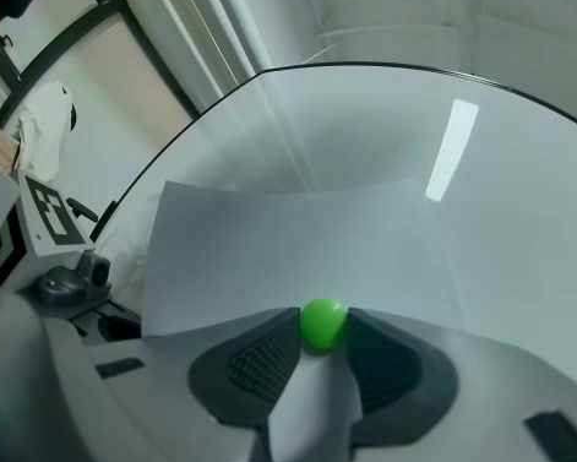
pixel <217, 194>-pixel <414, 231> closer to camera: pixel <414, 231>
pixel <305, 142> z distance from camera: 194 millimeters
pixel <457, 245> distance from lens: 92 millimeters
deeper of pixel <255, 183> and pixel <256, 96>: pixel <256, 96>
pixel <480, 158> distance from viewpoint: 101 millimeters
